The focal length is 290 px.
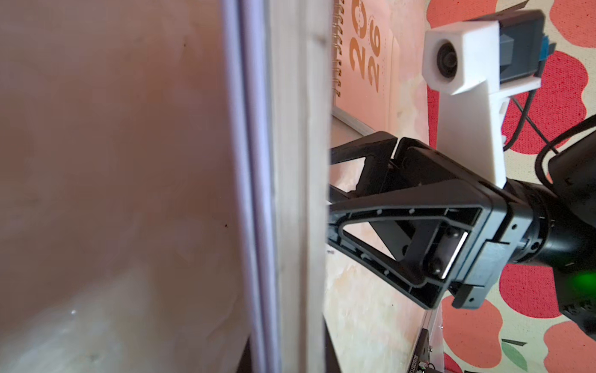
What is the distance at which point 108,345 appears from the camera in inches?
4.24

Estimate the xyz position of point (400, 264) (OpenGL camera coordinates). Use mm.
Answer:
(60, -43, -179)

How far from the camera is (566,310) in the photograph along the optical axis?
0.19 metres

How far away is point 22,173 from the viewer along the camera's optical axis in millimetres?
82

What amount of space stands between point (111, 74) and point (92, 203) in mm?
45

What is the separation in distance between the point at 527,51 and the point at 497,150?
0.144 feet

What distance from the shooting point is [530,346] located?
709mm

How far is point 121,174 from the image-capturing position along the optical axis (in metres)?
0.11

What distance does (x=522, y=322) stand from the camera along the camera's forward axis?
2.316 ft

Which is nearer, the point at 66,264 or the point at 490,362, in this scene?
the point at 66,264

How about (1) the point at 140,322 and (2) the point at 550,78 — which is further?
(2) the point at 550,78

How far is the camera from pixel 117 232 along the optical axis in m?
0.11

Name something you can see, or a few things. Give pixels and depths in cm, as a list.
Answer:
- calendar [364,48]: 28.1 cm

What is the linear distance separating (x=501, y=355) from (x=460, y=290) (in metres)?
0.77

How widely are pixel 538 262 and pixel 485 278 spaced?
0.05m

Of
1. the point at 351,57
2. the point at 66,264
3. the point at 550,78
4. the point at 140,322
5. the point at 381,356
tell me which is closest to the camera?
the point at 66,264

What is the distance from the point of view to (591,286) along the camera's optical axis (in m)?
0.17

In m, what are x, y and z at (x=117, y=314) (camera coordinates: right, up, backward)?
(-0.070, -0.046, -0.110)
